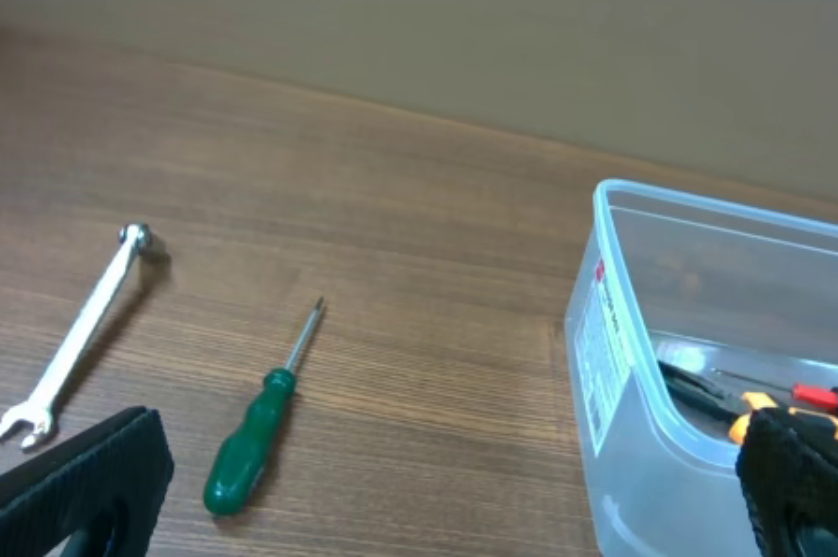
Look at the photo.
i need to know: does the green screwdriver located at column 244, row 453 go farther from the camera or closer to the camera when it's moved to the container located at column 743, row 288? farther
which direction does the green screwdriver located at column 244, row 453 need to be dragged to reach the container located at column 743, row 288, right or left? right
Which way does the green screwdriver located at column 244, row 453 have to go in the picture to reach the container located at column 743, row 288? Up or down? up
